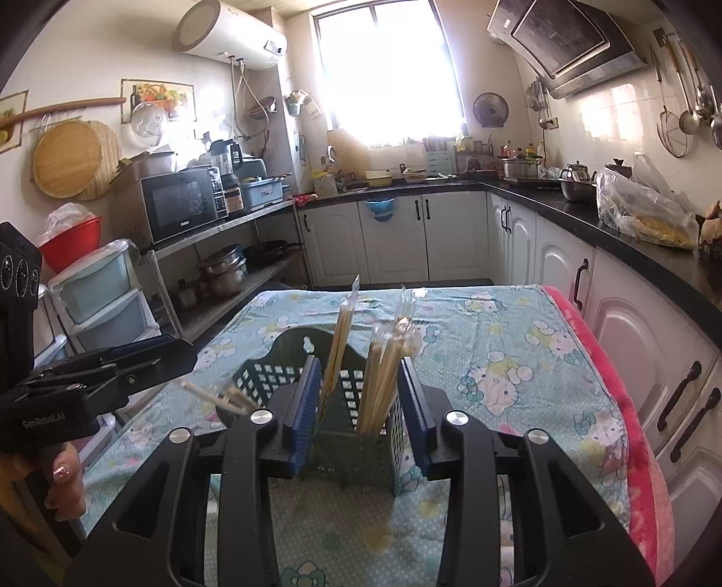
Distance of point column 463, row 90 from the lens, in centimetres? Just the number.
163.0

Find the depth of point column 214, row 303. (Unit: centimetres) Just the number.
119.8

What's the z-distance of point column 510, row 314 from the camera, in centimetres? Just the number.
49.5

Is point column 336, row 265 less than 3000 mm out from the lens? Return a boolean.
true

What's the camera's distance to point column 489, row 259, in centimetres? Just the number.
165.1

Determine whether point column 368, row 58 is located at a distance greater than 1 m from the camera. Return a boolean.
true

